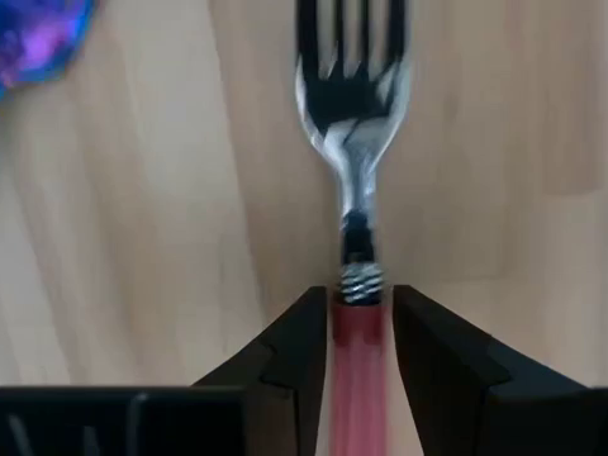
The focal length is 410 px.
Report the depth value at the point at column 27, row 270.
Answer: Measured from the camera, the point at column 27, row 270 is 4.3 inches away.
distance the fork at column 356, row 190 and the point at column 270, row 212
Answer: distance from the fork at column 356, row 190 to the point at column 270, row 212 is roughly 0.9 inches
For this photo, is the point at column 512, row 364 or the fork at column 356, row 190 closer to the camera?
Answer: Between the point at column 512, row 364 and the fork at column 356, row 190, the lens is nearest to the point at column 512, row 364.
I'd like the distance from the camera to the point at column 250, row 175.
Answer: Looking through the camera, the point at column 250, row 175 is about 4.0 inches away.
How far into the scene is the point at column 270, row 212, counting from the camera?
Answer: From the look of it, the point at column 270, row 212 is 4.1 inches from the camera.
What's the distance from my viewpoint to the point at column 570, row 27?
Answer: The distance from the camera to the point at column 570, row 27 is 3.6 inches.
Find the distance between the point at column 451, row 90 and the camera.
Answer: From the viewpoint of this photo, the point at column 451, row 90 is 3.8 inches away.
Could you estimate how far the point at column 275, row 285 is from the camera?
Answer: The point at column 275, row 285 sits 4.2 inches from the camera.
